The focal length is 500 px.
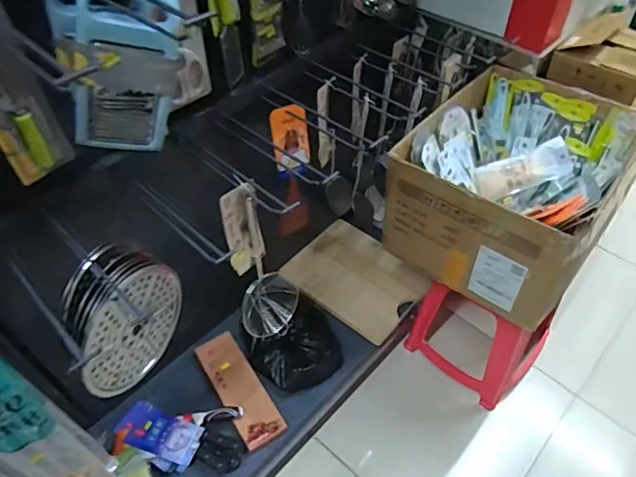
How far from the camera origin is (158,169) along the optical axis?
99.0 centimetres

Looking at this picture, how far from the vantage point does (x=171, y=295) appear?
88.0cm

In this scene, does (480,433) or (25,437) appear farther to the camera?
(480,433)

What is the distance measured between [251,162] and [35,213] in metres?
0.560

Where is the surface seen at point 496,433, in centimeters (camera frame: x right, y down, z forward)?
(50.0, 54.6, 138.6)

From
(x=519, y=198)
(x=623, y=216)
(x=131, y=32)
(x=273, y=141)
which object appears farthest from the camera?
(x=623, y=216)

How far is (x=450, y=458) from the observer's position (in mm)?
1379

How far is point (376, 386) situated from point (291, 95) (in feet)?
2.767

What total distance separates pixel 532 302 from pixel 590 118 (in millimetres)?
465

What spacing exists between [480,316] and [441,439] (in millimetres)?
376

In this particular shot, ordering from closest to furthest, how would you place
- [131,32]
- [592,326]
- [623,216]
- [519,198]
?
[131,32], [519,198], [592,326], [623,216]

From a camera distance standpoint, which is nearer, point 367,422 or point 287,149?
point 287,149

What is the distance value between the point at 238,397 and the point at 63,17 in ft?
3.108

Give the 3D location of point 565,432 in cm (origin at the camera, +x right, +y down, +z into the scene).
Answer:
(68.6, 53.6, 136.4)

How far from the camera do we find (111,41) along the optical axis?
2.230 ft

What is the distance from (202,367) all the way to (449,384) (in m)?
0.704

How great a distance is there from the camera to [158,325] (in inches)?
34.19

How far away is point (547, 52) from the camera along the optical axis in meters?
1.208

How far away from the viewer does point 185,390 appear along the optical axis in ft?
4.348

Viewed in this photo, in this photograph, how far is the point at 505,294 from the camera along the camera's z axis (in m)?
1.034

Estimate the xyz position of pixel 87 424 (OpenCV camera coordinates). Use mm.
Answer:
(-565, 456, 1254)

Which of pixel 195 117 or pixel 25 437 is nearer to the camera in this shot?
pixel 25 437

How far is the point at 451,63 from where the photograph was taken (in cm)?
110.6
